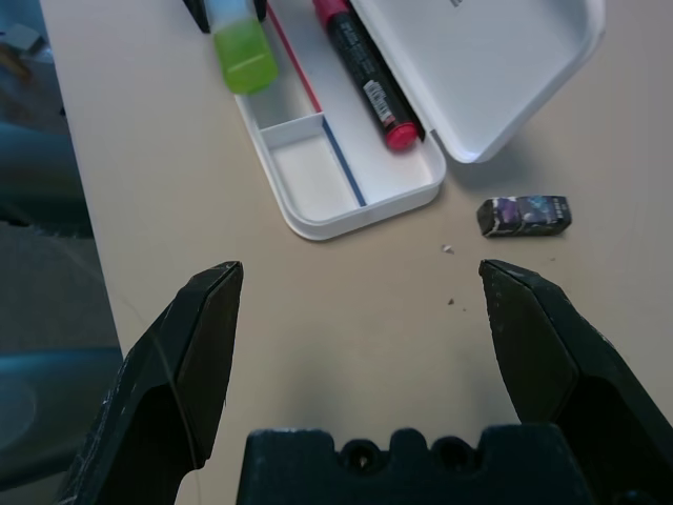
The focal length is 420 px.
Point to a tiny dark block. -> (523, 216)
